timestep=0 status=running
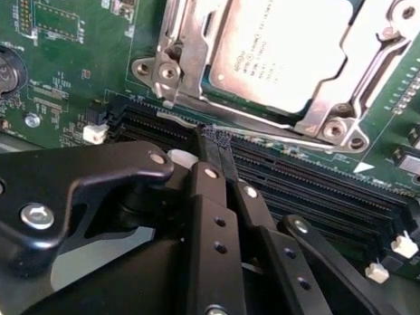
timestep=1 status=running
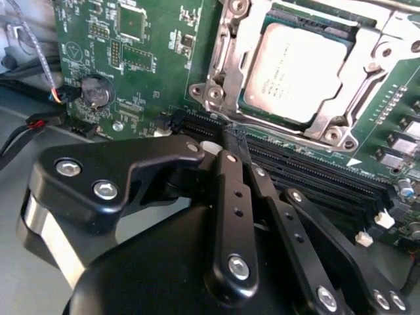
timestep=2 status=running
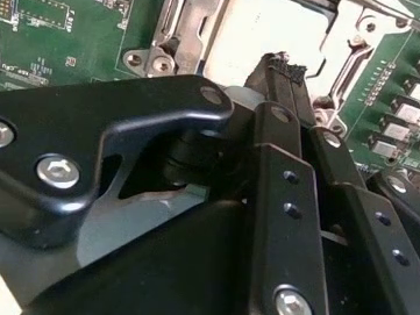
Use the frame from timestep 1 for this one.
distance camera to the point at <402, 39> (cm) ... 11.3
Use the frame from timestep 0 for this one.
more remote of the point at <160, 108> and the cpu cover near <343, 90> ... point at <160, 108>
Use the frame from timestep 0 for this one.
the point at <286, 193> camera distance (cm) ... 17.2
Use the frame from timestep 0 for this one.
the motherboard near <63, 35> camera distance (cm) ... 15.0
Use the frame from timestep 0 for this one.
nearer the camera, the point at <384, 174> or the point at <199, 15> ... point at <199, 15>
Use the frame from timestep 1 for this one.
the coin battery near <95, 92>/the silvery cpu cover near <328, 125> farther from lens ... coin battery
